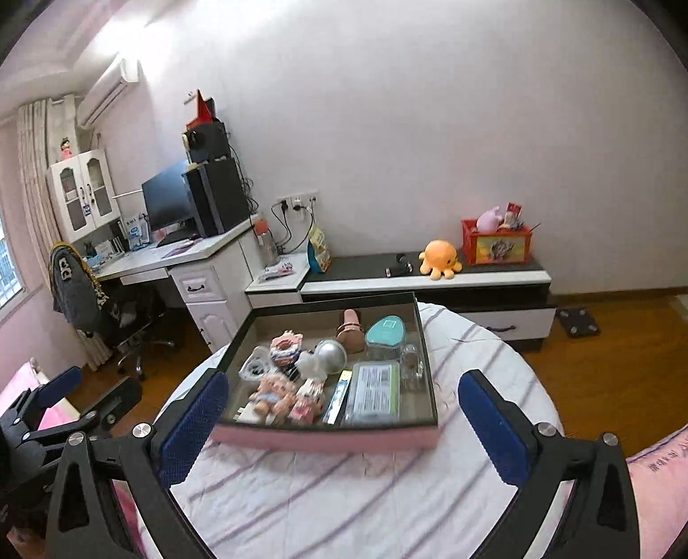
farther of the cup at x=350, y=330 and the box at x=325, y=437:
The cup
proximity winner the spot at pixel x=390, y=368 vs the spot at pixel x=219, y=188:
The spot at pixel x=390, y=368
the spot at pixel x=421, y=231 compared to the spot at pixel x=220, y=257, nearer:
The spot at pixel x=220, y=257
